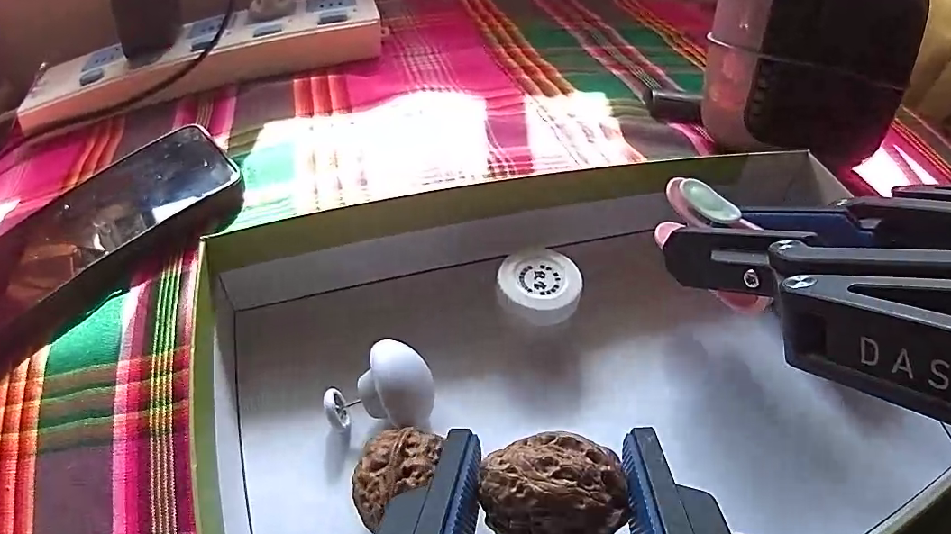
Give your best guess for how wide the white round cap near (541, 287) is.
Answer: 0.026 m.
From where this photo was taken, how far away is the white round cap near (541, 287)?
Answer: 0.169 m.
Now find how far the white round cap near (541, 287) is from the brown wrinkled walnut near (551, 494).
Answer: 0.083 m.
